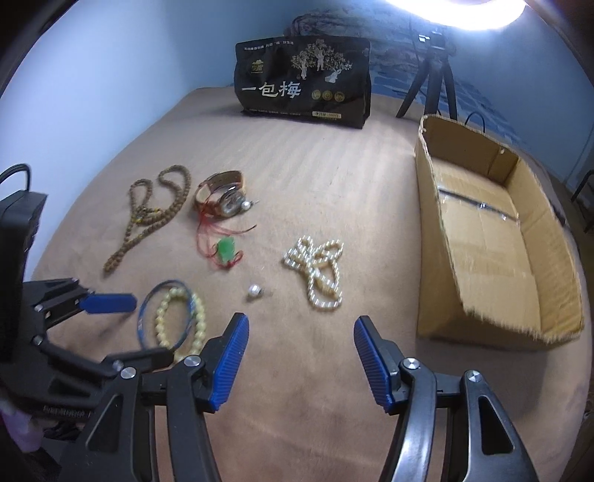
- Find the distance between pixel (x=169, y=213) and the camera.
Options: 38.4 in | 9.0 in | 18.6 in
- 9.0 in
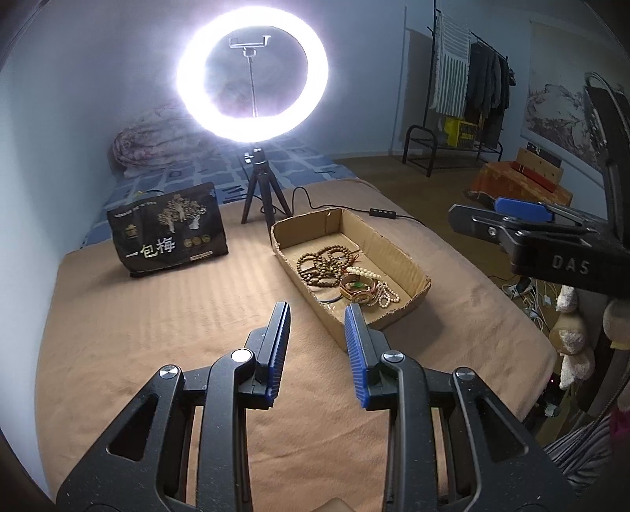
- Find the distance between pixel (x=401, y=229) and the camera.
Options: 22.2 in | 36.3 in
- 22.2 in
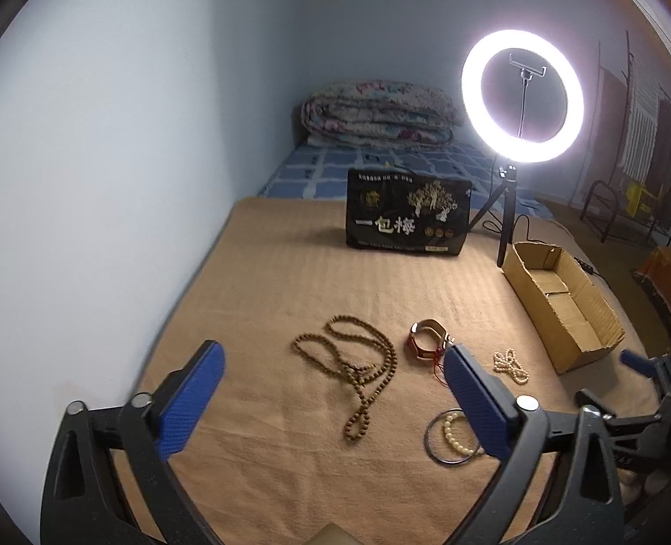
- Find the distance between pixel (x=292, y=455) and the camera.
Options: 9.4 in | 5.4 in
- 9.4 in
